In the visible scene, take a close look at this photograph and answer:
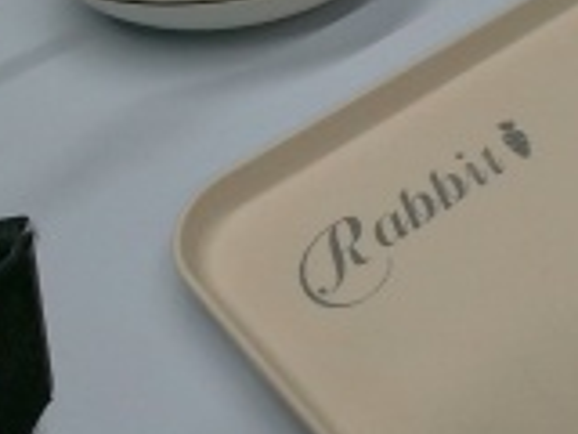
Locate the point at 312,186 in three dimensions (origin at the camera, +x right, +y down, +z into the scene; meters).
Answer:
(0.009, -0.010, 0.275)

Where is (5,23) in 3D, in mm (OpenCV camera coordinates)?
(-134, -92, 391)

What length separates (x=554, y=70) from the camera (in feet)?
0.97

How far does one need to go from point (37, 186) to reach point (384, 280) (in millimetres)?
142

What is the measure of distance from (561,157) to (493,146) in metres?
0.02

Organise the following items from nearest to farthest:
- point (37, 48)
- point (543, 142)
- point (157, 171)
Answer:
1. point (543, 142)
2. point (157, 171)
3. point (37, 48)

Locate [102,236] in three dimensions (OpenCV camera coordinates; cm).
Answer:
(-6.4, 0.7, 28.0)

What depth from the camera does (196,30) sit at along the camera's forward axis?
36.0cm

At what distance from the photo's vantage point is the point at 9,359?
0.279ft

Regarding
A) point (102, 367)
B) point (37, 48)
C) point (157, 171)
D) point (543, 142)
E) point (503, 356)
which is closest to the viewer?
point (503, 356)

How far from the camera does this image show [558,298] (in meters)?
0.23

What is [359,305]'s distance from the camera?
0.779 ft

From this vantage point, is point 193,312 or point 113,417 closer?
point 113,417

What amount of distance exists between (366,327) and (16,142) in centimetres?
17.3

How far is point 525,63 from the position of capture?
0.989 feet

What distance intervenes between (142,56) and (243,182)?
0.366ft

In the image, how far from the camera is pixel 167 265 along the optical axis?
0.871ft

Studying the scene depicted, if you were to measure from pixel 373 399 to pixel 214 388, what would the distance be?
0.05 meters

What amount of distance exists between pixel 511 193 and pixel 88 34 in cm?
21.5

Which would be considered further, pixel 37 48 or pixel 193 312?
pixel 37 48

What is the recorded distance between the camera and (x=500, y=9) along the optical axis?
1.097 feet

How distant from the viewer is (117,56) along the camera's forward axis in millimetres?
357

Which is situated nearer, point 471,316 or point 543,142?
point 471,316
